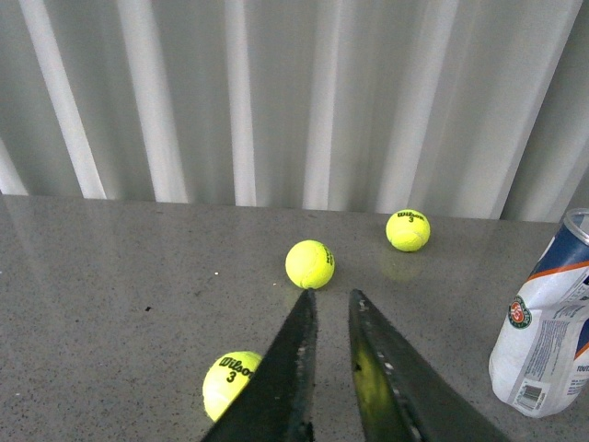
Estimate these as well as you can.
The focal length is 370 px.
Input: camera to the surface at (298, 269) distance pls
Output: Around 0.488 m.
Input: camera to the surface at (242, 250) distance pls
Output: Around 0.584 m.
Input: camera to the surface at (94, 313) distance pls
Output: Around 0.455 m.
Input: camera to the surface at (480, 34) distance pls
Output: Around 0.557 m.
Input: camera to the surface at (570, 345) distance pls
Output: Around 0.326 m.
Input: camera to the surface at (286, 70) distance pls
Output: Around 0.593 m.
